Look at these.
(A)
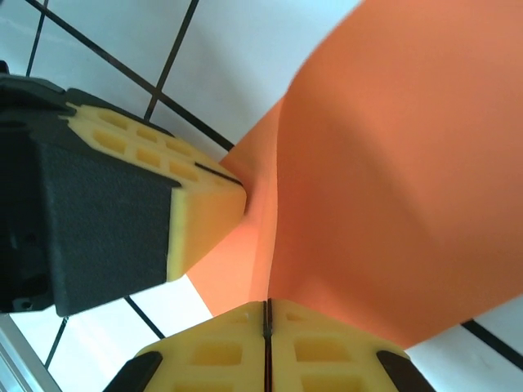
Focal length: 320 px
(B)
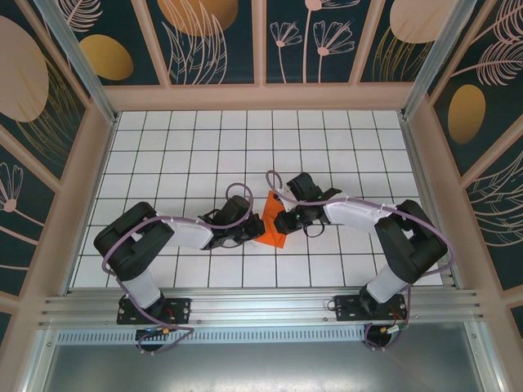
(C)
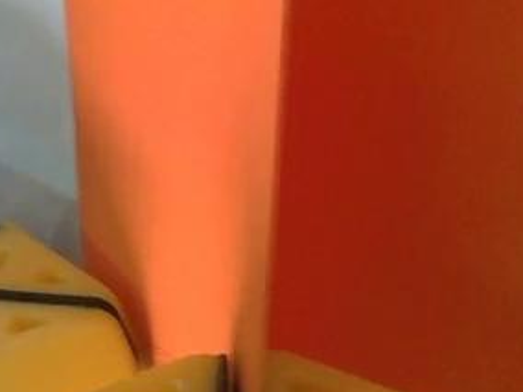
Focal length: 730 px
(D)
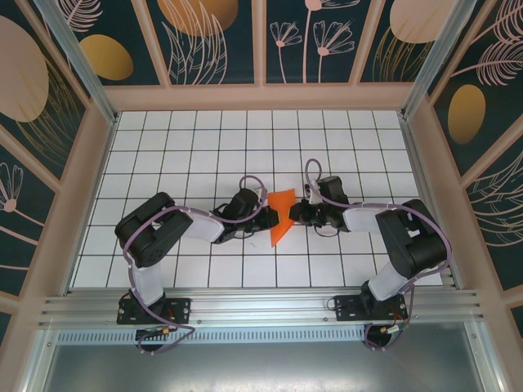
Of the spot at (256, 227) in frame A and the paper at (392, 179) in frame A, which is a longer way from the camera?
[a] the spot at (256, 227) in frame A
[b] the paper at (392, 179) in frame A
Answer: a
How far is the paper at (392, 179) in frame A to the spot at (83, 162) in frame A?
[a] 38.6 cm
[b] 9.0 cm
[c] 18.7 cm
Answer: b
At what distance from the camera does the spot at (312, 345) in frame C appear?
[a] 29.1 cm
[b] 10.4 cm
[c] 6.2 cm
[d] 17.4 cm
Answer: b
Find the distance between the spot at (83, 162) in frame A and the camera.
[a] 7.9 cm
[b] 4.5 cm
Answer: a
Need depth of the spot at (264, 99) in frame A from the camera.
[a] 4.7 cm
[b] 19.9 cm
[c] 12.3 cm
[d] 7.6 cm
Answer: c
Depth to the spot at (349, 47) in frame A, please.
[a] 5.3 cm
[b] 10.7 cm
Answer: b
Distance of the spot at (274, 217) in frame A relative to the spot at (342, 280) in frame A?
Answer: 3.4 cm
